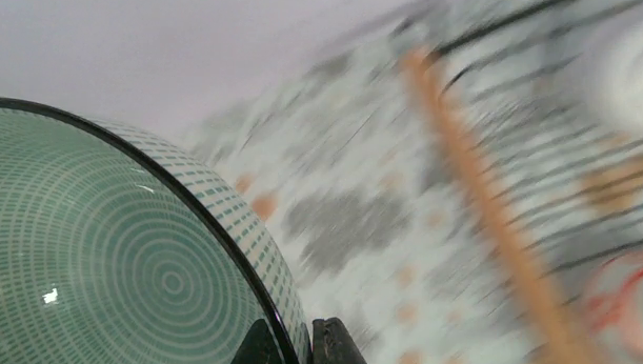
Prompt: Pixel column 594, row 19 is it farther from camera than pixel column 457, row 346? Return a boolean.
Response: true

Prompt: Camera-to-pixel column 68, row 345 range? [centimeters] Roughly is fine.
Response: Measured from the camera, pixel column 68, row 345 is 14 centimetres away.

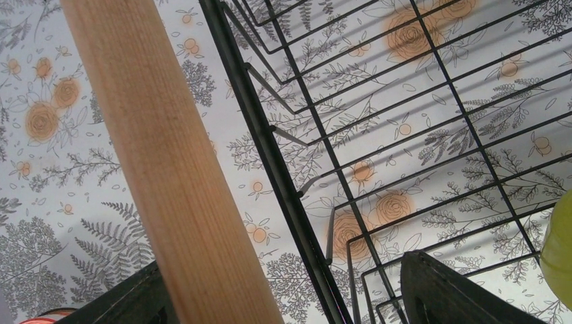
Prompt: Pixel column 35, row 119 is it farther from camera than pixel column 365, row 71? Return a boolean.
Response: true

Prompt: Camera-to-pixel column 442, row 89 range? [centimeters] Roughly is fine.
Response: Measured from the camera, pixel column 442, row 89 is 23 centimetres away.

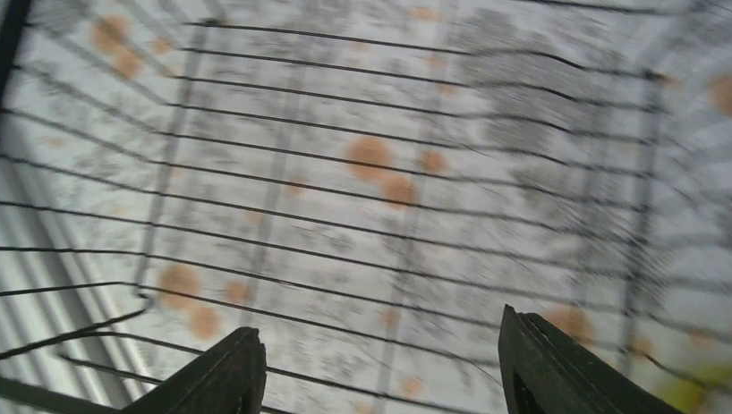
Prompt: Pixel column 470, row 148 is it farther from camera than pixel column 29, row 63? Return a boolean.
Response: false

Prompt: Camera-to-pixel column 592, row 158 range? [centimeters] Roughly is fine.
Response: Measured from the camera, pixel column 592, row 158 is 31 centimetres away.

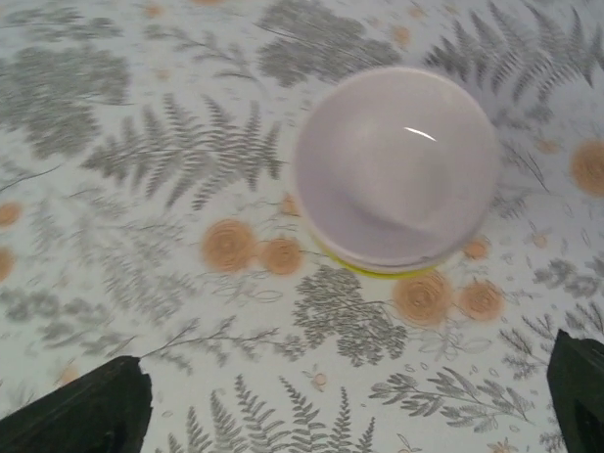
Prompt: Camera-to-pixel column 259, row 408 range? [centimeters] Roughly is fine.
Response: Measured from the camera, pixel column 259, row 408 is 28 centimetres away.

